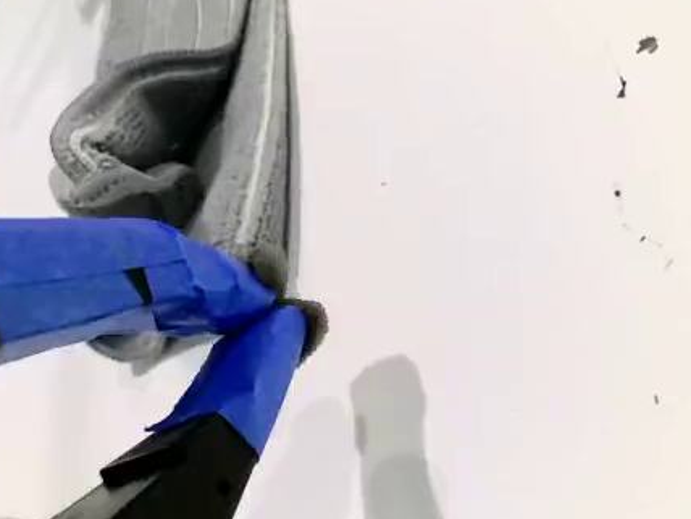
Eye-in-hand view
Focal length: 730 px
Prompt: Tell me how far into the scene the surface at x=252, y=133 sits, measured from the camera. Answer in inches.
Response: 8.1 inches.

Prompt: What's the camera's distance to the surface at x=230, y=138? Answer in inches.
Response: 8.4 inches.

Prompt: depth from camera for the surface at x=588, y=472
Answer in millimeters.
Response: 120 millimeters.

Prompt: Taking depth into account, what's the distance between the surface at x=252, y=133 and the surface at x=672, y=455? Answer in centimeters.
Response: 13.7 centimeters.

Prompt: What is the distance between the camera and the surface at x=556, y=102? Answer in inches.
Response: 5.7 inches.

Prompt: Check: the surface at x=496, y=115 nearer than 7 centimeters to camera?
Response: No.

